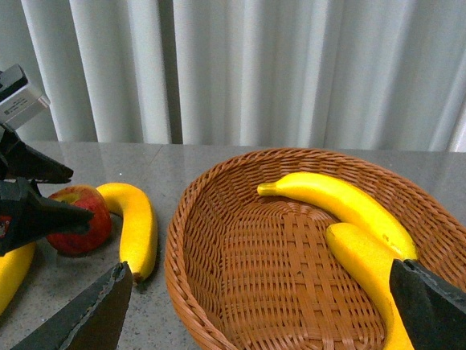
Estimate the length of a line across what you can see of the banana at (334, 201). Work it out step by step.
Actual span ≈ 15.6 cm
Edges: (280, 178), (408, 234)
Span in pixels = √((408 − 280)² + (234 − 178)²) = 140 px
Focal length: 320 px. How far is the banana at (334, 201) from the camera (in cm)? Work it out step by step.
Distance = focal length × actual span ÷ span in pixels = 320 × 15.6 ÷ 140 = 35.7 cm
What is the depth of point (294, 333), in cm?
25.0
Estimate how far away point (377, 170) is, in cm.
38.2
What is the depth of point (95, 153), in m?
0.59
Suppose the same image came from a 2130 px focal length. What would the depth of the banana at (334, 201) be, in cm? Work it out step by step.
Distance = focal length × actual span ÷ span in pixels = 2130 × 15.6 ÷ 140 = 237.3 cm
